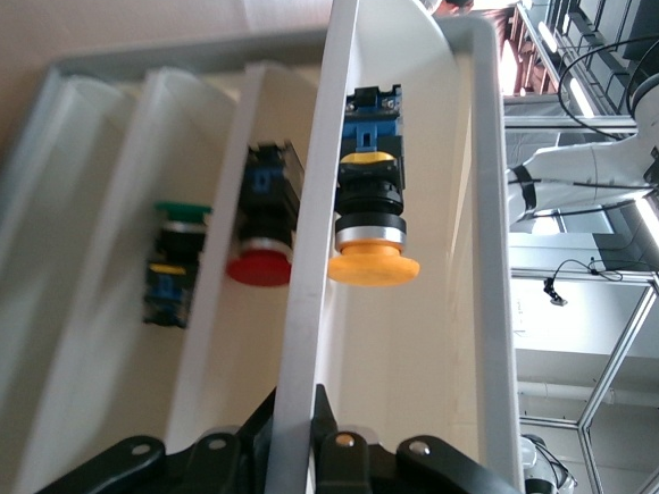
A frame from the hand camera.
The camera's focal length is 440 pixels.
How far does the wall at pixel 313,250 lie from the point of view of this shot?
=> 0.141 metres
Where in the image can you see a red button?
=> 261,233
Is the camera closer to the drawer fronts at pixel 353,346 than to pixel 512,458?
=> I can't see the drawer fronts here.
